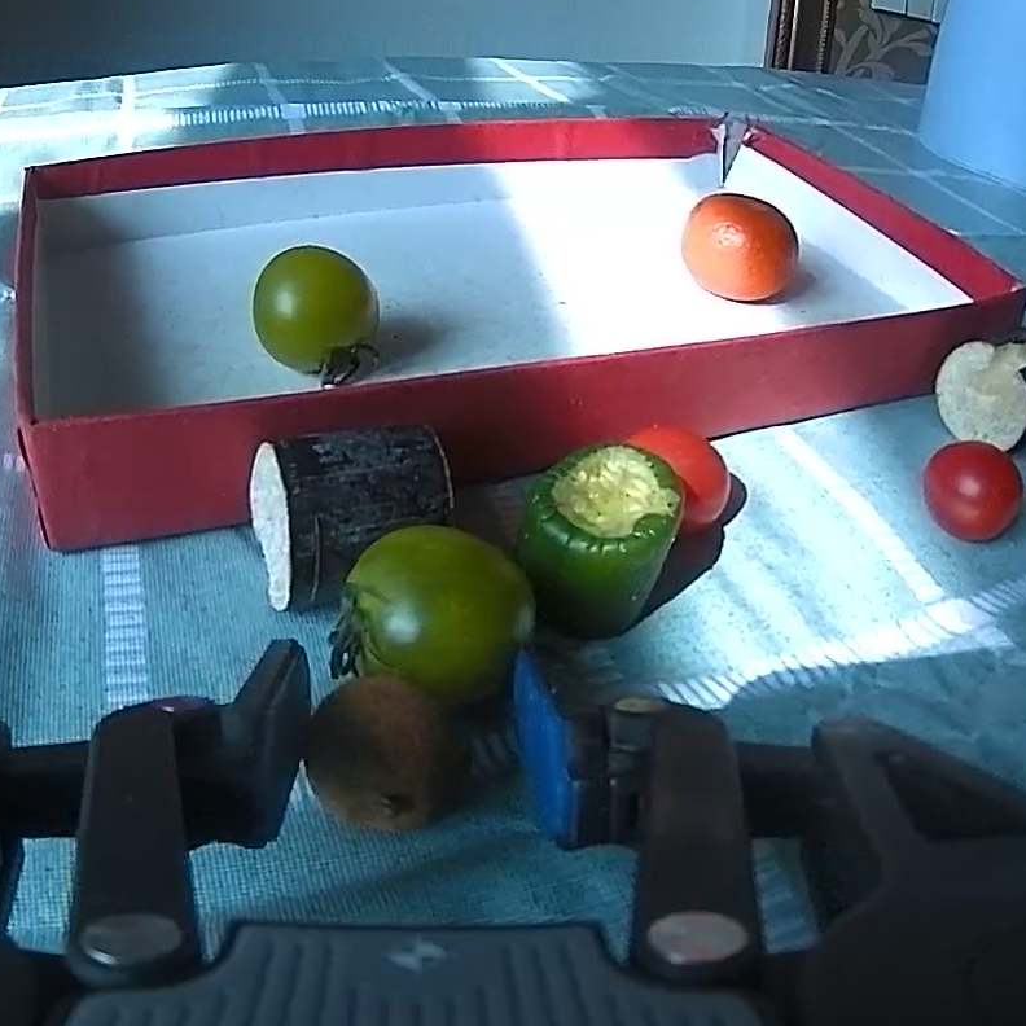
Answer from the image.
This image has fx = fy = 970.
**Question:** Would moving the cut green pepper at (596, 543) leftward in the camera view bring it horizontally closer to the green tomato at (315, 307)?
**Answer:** yes

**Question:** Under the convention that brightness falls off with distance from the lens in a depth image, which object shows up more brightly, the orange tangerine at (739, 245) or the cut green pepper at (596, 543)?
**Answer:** the cut green pepper

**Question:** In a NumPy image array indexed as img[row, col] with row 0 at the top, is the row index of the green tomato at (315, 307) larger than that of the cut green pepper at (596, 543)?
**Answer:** no

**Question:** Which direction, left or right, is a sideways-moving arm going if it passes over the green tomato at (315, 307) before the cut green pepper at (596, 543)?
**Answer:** right

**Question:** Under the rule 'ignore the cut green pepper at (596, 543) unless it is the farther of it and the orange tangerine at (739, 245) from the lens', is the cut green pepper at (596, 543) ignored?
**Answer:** yes

